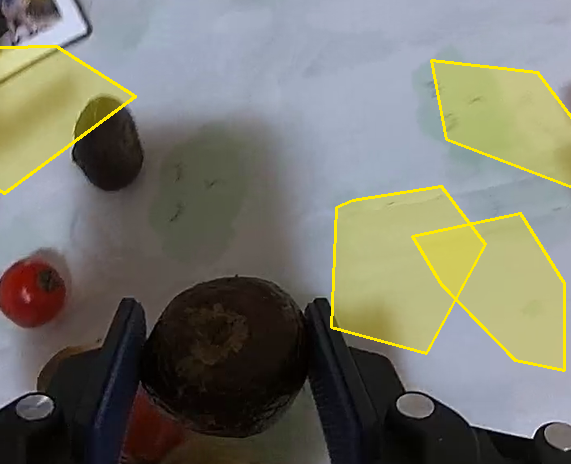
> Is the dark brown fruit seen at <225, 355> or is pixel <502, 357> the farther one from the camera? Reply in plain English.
Looks like pixel <502, 357>.
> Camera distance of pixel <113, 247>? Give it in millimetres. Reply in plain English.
203 millimetres.
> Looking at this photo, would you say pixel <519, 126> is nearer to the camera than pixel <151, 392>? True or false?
false
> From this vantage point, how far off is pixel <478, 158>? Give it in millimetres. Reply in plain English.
It's about 193 millimetres away.
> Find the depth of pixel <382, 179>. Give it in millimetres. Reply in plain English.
196 millimetres.
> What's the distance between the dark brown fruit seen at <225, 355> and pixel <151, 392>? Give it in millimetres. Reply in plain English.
It's about 22 millimetres.
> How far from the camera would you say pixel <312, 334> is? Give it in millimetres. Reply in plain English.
Around 113 millimetres.
